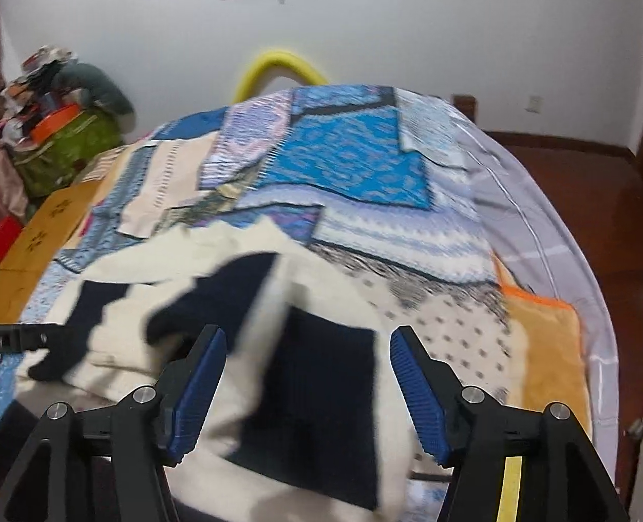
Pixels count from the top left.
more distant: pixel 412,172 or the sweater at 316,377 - pixel 412,172
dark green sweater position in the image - not in view
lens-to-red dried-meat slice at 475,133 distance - no red dried-meat slice in view
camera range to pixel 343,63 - 1228 mm
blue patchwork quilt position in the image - 346,156
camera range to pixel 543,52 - 992 mm
